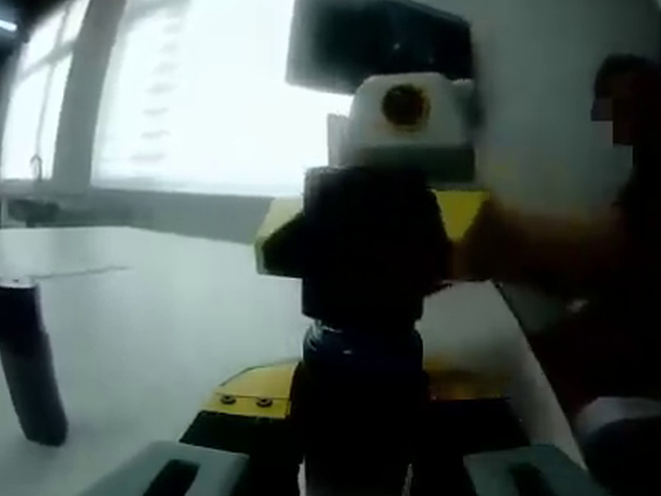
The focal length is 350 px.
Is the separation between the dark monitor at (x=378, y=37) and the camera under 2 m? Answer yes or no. Yes
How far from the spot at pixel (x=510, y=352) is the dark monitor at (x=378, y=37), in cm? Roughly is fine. Approximately 94 cm
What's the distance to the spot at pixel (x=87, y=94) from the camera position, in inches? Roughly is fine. Approximately 70 in
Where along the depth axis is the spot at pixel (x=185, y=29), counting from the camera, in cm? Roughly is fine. Approximately 146 cm
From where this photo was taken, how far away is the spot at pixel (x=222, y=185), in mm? Approximately 1433 mm
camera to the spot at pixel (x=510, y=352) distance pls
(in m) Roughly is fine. Approximately 0.30 m
